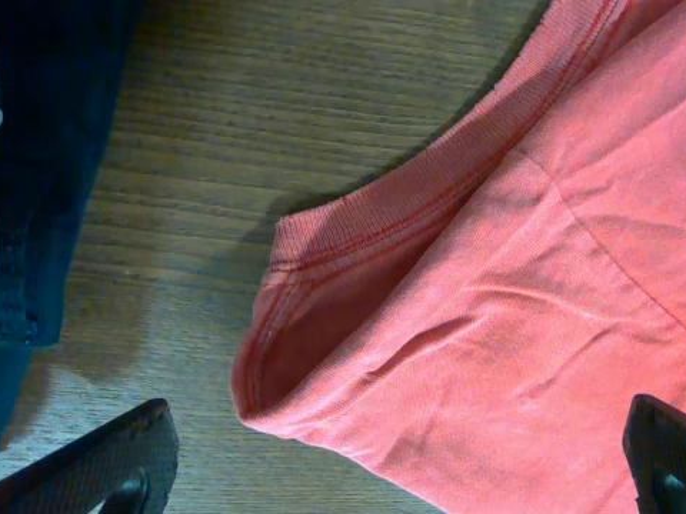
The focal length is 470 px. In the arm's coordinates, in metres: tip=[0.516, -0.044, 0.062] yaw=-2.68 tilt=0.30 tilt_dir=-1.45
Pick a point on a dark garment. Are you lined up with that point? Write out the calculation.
Dark garment: pixel (62, 37)
Spot straight below the gripper: (382, 329)
Error right in the image ≈ -0.079 m
Error up in the image ≈ 0.083 m
Image right, in the arm's axes = (cos(yaw), sin(yaw)) = (cos(-2.68), sin(-2.68)) = (-0.895, -0.445)
Image up, in the arm's axes = (-sin(yaw), cos(yaw)) = (0.445, -0.895)
Move = error right · image right + error up · image up = -0.079 · (-0.895, -0.445) + 0.083 · (0.445, -0.895) = (0.108, -0.039) m
New position = tip + move = (0.516, -0.044) + (0.108, -0.039) = (0.624, -0.083) m
Length of the move = √(0.108² + (-0.039)²) = 0.115 m
Lined up (within 0.02 m)? 0.115 ≥ 0.02, so no
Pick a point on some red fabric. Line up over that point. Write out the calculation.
Red fabric: pixel (600, 256)
Spot straight below the gripper: (382, 329)
Error right in the image ≈ 0.078 m
Error up in the image ≈ 0.023 m
Image right, in the arm's axes = (cos(yaw), sin(yaw)) = (cos(-2.68), sin(-2.68)) = (-0.895, -0.445)
Image up, in the arm's axes = (-sin(yaw), cos(yaw)) = (0.445, -0.895)
Move = error right · image right + error up · image up = 0.078 · (-0.895, -0.445) + 0.023 · (0.445, -0.895) = (-0.060, -0.055) m
New position = tip + move = (0.516, -0.044) + (-0.060, -0.055) = (0.456, -0.099) m
Length of the move = √((-0.060)² + (-0.055)²) = 0.081 m
Already lined up (within 0.02 m)? 0.081 ≥ 0.02, so no
